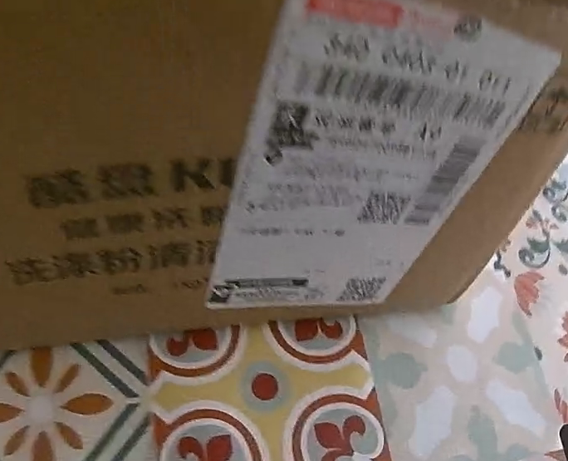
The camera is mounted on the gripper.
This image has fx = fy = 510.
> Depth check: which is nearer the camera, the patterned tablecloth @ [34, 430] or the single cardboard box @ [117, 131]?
Closer: the single cardboard box
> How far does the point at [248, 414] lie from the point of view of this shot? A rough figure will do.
Around 18 cm.
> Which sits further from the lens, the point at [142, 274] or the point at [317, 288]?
That's the point at [317, 288].
